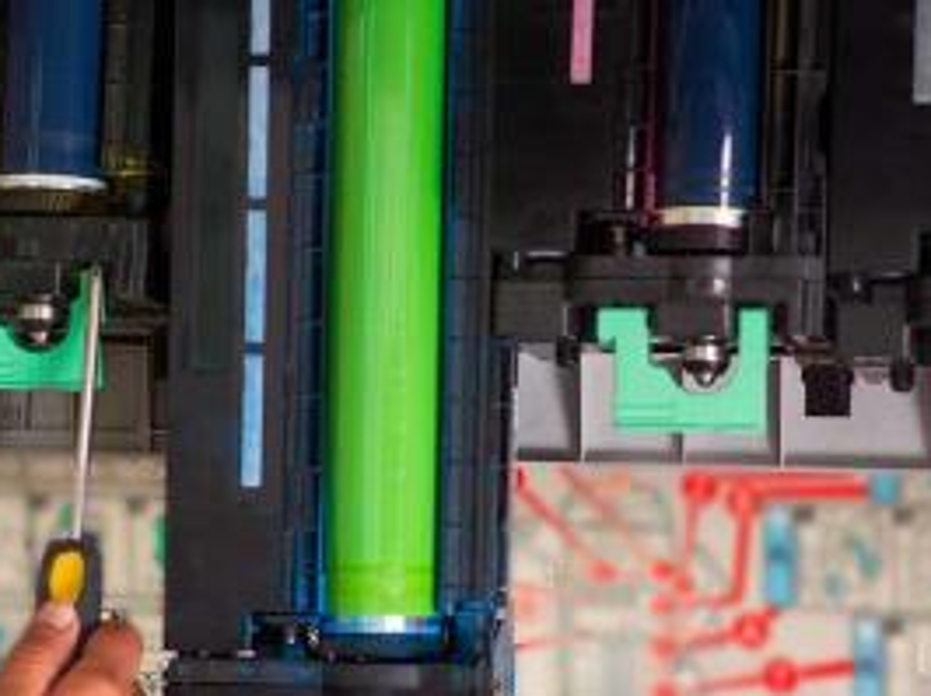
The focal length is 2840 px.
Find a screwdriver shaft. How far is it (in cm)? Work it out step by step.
Location: (89, 396)
Edges: (78, 540), (96, 267)
Span in the image = √((96 − 78)² + (540 − 267)²) = 274 px
Real span ≈ 9.8 cm
Distance from the camera = focal length × real span / span in the image = 2840 × 9.8 / 274 = 101.6 cm
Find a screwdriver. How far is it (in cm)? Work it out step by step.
Location: (71, 543)
Edges: (82, 631), (96, 267)
Span in the image = √((96 − 82)² + (631 − 267)²) = 364 px
Real span ≈ 12.8 cm
Distance from the camera = focal length × real span / span in the image = 2840 × 12.8 / 364 = 99.9 cm
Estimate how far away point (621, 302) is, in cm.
100.1
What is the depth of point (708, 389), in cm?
101.2
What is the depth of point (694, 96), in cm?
100.4
